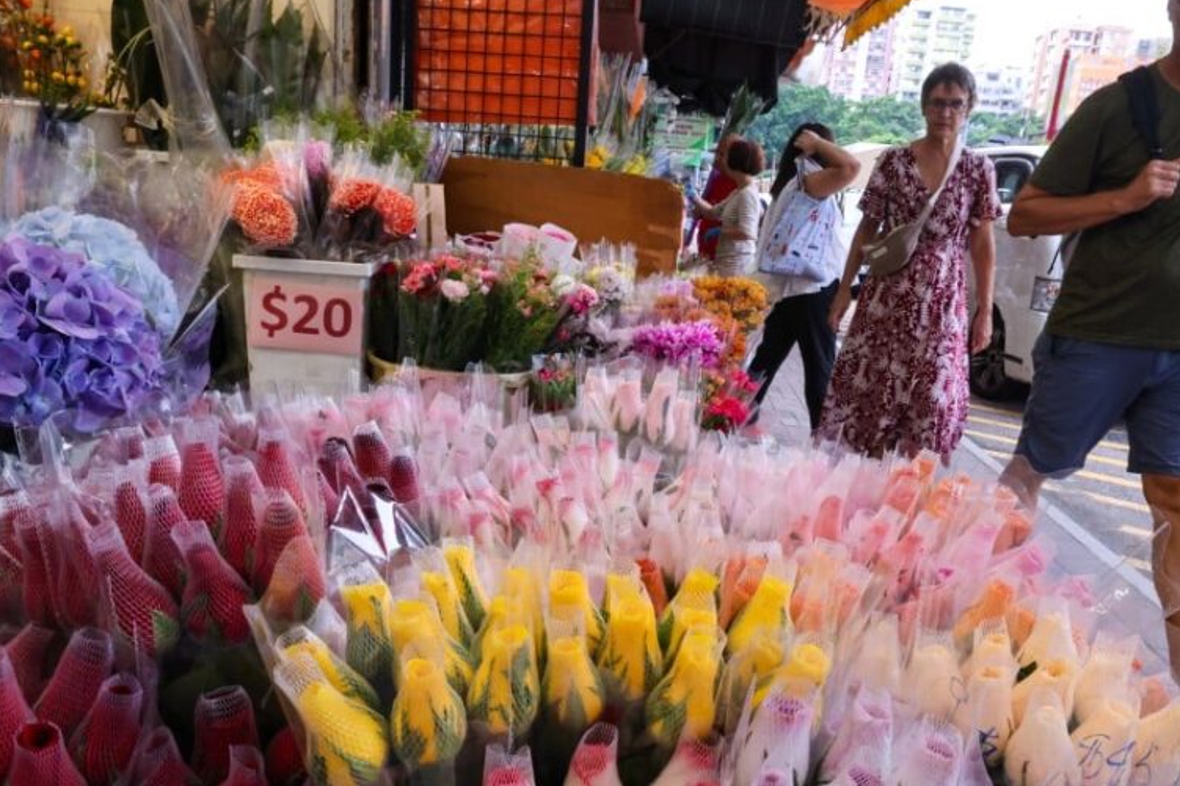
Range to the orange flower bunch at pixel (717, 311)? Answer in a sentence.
That's 1.94 meters.
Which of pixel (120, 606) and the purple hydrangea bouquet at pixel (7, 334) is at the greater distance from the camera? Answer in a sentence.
It's the purple hydrangea bouquet at pixel (7, 334).
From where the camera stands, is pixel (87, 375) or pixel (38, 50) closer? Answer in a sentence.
Pixel (87, 375) is nearer the lens.
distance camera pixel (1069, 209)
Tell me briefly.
About 1.73 meters from the camera.
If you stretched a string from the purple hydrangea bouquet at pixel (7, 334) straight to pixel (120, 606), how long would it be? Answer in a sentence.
I get 0.33 meters.
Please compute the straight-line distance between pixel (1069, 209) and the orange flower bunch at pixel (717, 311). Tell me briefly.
Roughly 0.54 meters.
